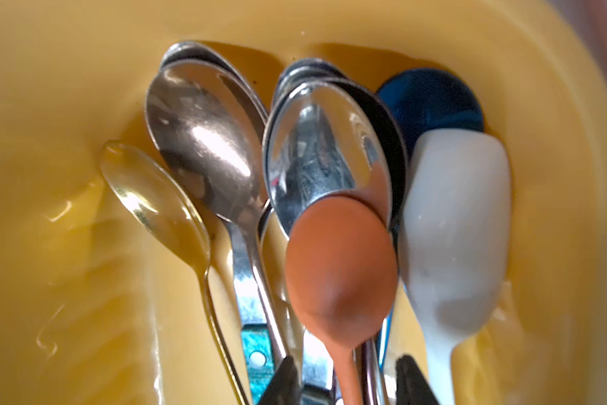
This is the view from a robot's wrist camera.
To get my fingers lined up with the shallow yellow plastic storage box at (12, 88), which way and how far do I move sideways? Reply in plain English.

I need to move sideways to line up with the shallow yellow plastic storage box at (12, 88), and the move is 8.4 cm to the left.

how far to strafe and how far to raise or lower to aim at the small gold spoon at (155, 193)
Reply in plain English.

In the wrist camera view, aligning the jaws with the small gold spoon at (155, 193) takes a move of 6.2 cm to the left and 3.4 cm up.

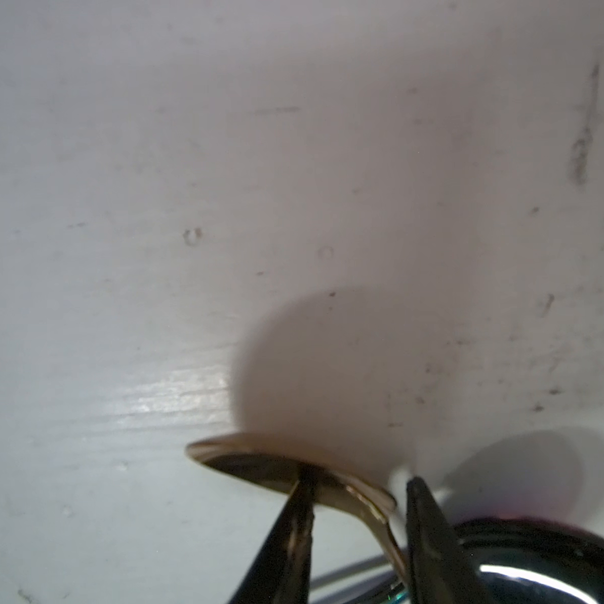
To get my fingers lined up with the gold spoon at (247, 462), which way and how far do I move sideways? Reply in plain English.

I need to move sideways to line up with the gold spoon at (247, 462), and the move is 2.8 cm to the left.

